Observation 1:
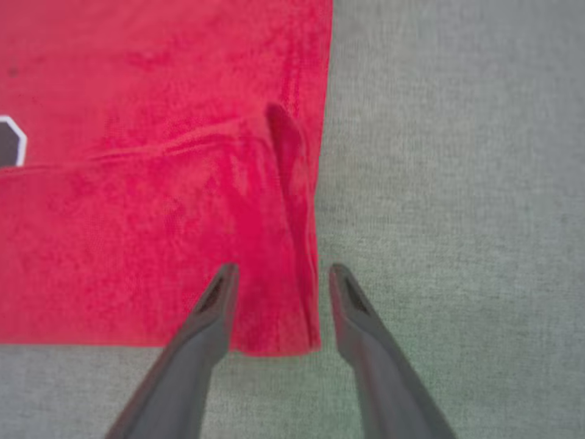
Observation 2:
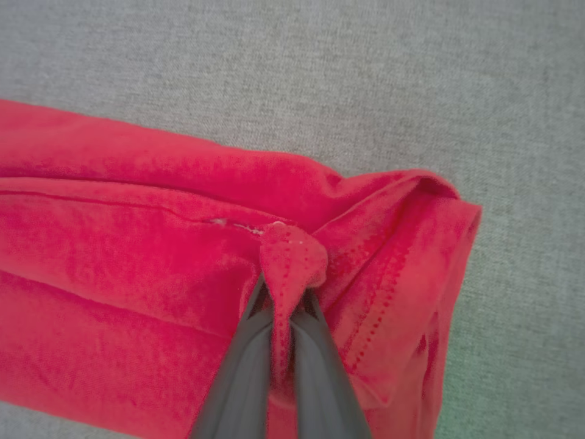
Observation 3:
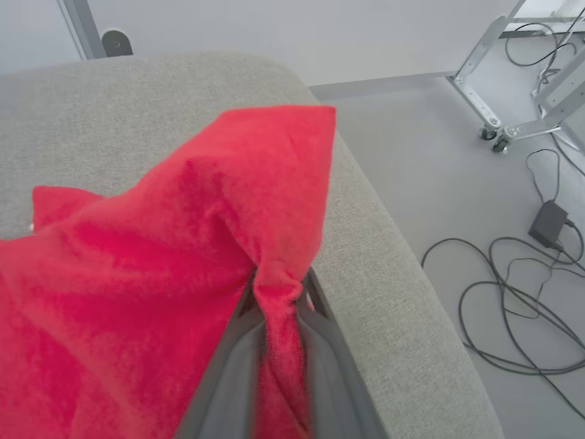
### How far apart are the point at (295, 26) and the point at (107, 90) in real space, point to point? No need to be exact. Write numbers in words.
Seventeen inches

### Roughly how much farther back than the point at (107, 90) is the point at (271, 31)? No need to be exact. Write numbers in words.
Eleven inches

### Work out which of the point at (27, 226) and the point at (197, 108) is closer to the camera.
The point at (27, 226)

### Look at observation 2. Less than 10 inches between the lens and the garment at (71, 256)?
Yes

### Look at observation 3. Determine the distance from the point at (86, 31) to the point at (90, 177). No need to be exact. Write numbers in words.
Thirteen inches

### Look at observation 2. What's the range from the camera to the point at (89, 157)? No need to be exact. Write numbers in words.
Five inches

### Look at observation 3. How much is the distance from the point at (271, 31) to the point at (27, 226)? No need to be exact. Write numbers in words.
Twenty-one inches

